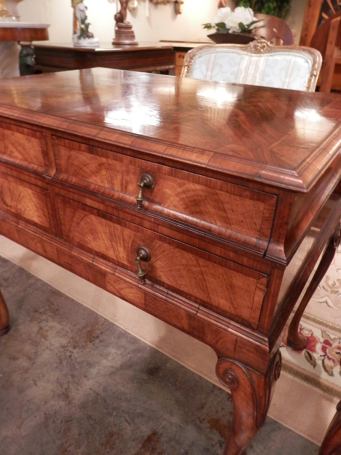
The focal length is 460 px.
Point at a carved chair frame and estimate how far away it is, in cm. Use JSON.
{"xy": [260, 50], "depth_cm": 216.6}
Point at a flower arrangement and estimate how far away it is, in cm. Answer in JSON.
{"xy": [233, 21], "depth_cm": 248.9}
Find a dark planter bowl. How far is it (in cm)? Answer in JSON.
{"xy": [231, 38], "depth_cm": 257.5}
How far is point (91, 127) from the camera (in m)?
1.236
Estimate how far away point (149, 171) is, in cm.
119.6
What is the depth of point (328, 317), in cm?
202.6
